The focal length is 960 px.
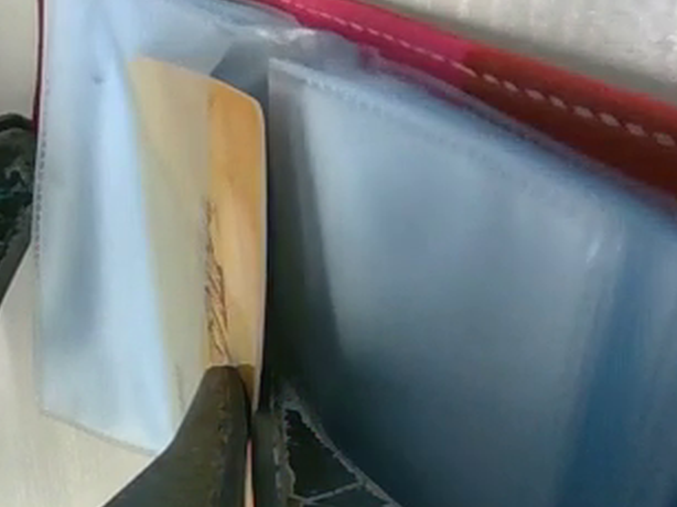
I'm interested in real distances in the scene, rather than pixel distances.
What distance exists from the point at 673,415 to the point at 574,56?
0.133 feet

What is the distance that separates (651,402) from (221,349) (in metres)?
0.069

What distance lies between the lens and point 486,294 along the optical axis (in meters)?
0.121

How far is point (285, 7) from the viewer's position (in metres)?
0.138

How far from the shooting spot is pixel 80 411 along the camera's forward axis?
19.1 centimetres

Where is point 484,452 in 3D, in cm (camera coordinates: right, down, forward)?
(1.9, 2.6, 12.7)

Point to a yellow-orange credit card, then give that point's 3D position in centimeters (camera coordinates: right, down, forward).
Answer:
(206, 219), at (-2.1, -0.5, 15.0)

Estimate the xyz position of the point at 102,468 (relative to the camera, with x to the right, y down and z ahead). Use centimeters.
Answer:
(-5.8, 5.2, 22.7)

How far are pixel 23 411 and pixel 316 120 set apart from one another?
15.7 centimetres

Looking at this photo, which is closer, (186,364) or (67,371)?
(186,364)

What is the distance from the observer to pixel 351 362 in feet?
0.459

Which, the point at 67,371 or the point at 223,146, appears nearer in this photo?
the point at 223,146

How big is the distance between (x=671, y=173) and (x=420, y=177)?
0.032 m

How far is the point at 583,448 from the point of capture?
0.116 meters

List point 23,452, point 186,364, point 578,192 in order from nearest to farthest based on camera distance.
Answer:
1. point 578,192
2. point 186,364
3. point 23,452

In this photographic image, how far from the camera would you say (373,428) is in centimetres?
14.0

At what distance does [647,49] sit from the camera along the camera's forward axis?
101 millimetres

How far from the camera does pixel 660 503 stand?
11.0 cm
